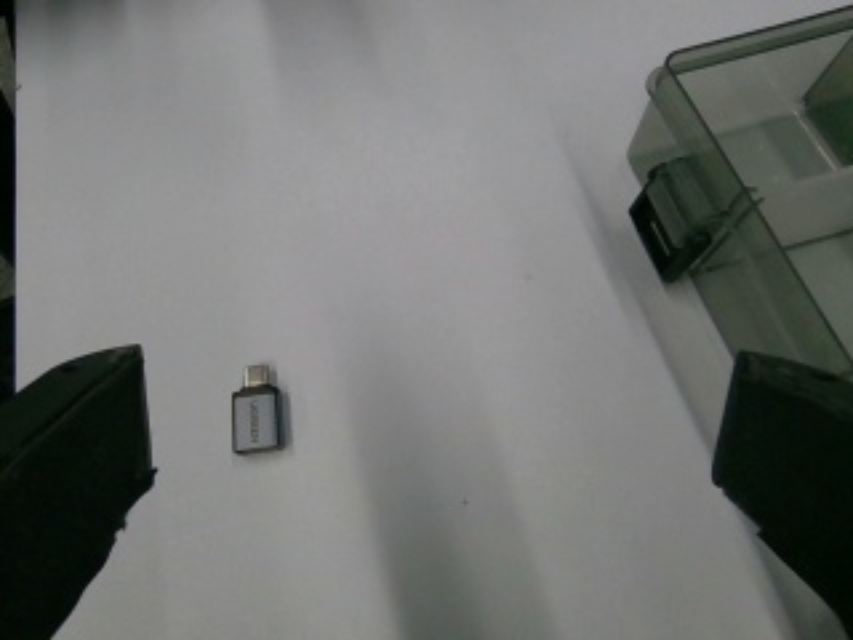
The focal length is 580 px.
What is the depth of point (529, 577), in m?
0.15
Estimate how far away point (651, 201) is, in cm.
16.9
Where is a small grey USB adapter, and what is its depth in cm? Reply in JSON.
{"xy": [257, 406], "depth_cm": 17.3}
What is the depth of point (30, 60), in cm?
25.2
